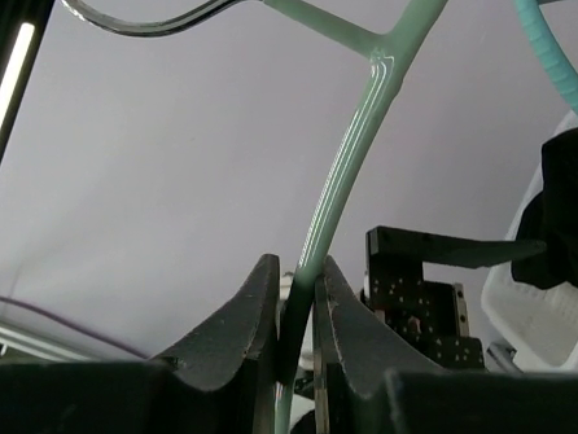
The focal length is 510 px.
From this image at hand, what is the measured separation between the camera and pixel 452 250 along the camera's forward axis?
383 mm

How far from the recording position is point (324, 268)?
125 mm

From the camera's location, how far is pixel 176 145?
864 mm

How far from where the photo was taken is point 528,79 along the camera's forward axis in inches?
32.84

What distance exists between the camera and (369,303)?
384mm

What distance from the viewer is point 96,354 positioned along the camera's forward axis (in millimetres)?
951

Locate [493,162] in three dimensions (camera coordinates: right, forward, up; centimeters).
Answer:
(35.6, 86.6, 9.5)

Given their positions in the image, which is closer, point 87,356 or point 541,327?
point 541,327

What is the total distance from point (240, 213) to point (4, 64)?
2.446m

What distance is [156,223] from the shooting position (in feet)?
2.933

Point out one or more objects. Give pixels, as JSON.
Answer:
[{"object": "pale green hanger", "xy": [344, 180]}]

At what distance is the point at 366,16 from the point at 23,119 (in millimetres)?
596

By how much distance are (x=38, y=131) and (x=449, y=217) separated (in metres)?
0.720

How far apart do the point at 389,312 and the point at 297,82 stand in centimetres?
54.5

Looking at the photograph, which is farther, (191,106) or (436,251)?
(191,106)

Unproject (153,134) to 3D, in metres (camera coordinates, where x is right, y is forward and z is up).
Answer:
(-0.228, 0.860, 0.140)

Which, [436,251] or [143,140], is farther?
[143,140]

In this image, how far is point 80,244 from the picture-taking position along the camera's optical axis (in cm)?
90.3
